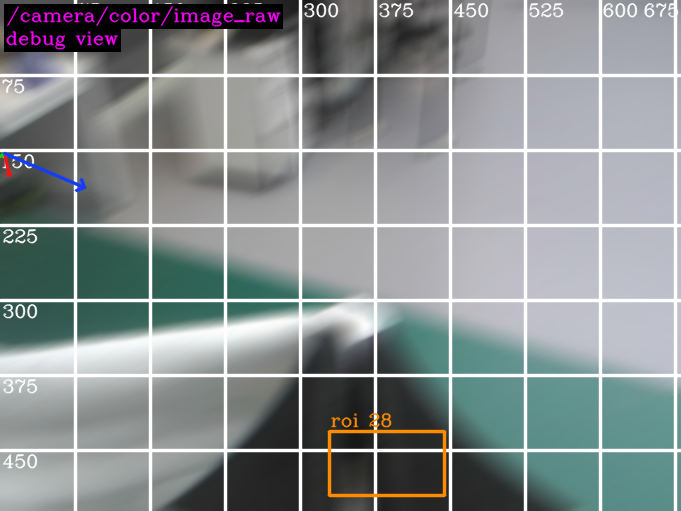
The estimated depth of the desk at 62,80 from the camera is 2.02 meters.
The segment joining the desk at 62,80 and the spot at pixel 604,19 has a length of 4.08 meters.
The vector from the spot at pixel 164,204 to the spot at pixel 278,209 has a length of 0.50 meters.
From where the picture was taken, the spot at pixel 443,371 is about 0.76 meters away.
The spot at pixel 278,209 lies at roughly 2.53 meters from the camera.
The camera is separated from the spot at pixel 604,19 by 4.49 meters.
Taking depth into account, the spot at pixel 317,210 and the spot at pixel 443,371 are 1.81 meters apart.
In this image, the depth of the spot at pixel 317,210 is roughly 2.53 meters.
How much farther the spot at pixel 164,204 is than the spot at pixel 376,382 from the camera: 2.46 meters.
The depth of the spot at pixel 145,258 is 0.94 meters.
